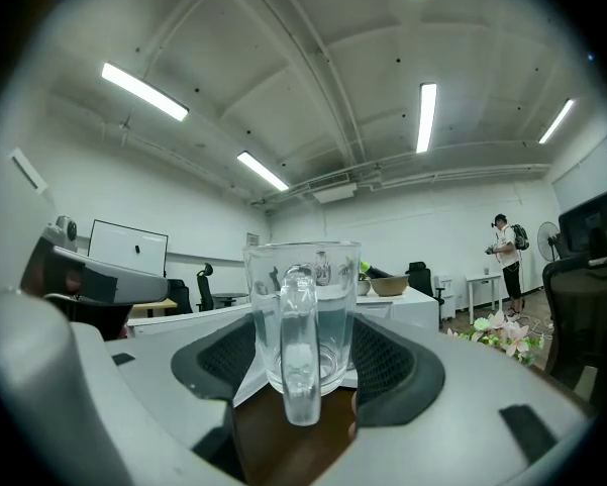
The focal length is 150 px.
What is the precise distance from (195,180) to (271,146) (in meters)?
1.83

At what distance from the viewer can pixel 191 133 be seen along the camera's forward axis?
6.575 ft

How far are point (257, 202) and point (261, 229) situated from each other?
2.834ft

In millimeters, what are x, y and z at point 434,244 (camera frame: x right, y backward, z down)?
(2777, -2649, 23)

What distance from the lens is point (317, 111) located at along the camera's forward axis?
207.5 centimetres

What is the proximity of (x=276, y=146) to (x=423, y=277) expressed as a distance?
3.95 metres

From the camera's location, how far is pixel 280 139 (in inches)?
102.77

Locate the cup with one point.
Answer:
(303, 291)

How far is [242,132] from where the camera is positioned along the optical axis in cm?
230.4

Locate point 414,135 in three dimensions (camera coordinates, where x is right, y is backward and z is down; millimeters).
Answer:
(2365, -2428, -2287)

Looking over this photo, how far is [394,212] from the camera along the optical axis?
318.0 cm

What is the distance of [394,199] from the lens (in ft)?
10.54

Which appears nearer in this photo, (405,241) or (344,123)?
(344,123)

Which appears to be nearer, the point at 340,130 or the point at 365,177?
the point at 340,130

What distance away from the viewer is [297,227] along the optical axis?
4443 mm

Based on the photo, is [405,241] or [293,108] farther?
[405,241]

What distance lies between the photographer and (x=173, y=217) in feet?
7.91

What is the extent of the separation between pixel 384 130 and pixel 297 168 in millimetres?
2079
